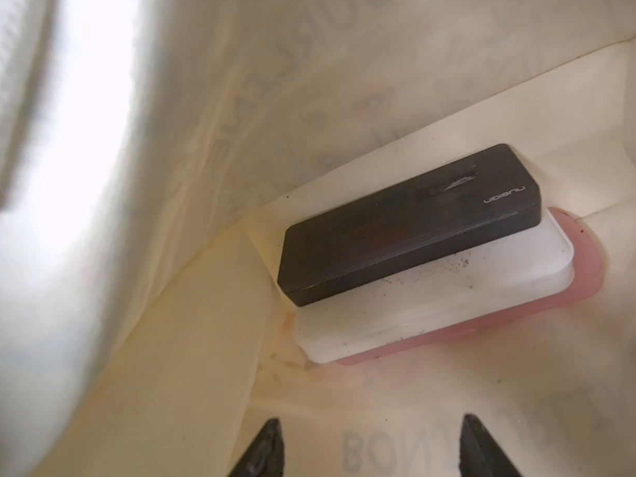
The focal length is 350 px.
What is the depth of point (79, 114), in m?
0.06
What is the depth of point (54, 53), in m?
0.06
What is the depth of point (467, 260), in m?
0.25
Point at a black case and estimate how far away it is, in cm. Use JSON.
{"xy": [469, 202], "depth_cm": 24.6}
